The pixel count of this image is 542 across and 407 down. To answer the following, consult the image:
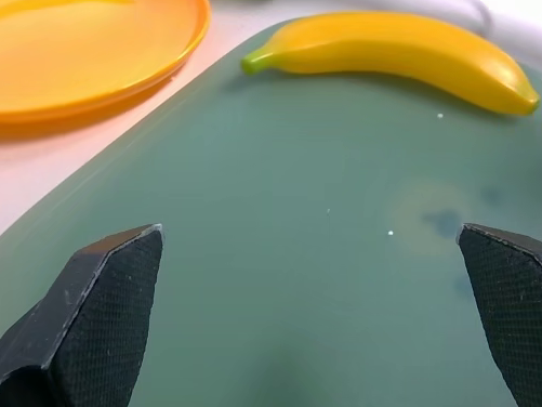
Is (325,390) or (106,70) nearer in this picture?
(325,390)

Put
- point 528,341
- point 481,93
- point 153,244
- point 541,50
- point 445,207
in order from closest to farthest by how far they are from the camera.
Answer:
point 528,341
point 153,244
point 445,207
point 481,93
point 541,50

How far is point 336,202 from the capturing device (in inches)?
7.61

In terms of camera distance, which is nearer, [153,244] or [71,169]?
[153,244]

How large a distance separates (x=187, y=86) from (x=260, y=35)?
0.075m

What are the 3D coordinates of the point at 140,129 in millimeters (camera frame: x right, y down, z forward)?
(-70, -40, 229)

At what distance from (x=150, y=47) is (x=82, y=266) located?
0.804 ft

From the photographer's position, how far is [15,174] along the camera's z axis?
210 mm

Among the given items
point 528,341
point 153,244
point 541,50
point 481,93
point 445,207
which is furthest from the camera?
point 541,50

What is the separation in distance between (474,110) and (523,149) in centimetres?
3.6

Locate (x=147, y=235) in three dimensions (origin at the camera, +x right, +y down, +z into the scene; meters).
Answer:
(-0.027, 0.007, 0.094)

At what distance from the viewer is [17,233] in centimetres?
18.2

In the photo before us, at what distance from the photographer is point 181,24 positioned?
29.5 centimetres

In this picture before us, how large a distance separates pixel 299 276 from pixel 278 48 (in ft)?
0.464

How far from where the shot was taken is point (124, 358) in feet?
0.252

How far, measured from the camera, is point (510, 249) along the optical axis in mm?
79

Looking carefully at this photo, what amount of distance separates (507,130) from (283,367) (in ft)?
0.580

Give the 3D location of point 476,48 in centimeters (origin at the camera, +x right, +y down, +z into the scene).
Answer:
(11.3, -8.6, 23.2)

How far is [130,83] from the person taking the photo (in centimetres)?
23.0

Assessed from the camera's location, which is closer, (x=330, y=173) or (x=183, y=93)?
(x=330, y=173)

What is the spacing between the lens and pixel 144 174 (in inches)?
8.09

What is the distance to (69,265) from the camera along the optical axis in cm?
7.3

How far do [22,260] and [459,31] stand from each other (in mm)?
250
